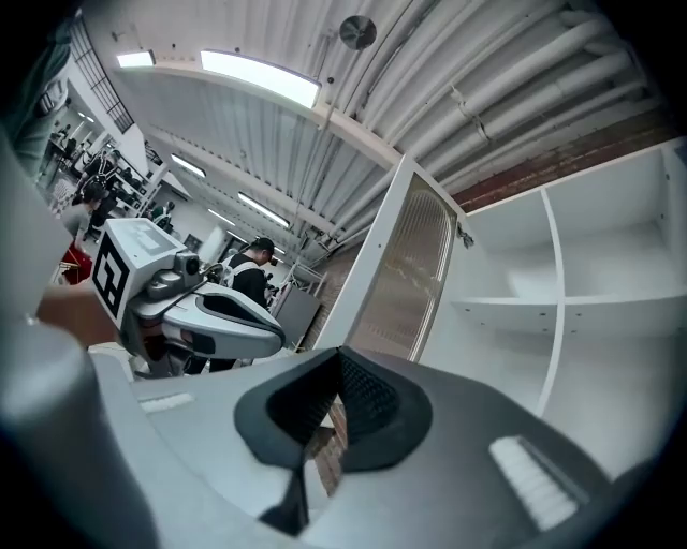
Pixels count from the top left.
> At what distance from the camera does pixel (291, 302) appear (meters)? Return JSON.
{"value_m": 2.32}
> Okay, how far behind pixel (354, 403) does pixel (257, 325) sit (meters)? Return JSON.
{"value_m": 0.05}
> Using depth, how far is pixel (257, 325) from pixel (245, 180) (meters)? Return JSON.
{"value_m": 3.59}
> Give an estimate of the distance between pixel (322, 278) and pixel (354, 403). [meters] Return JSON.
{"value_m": 3.16}
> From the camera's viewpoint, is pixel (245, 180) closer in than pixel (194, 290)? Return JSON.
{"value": false}
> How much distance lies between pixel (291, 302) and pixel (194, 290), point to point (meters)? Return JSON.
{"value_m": 2.29}
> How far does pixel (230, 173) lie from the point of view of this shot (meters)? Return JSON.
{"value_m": 2.59}
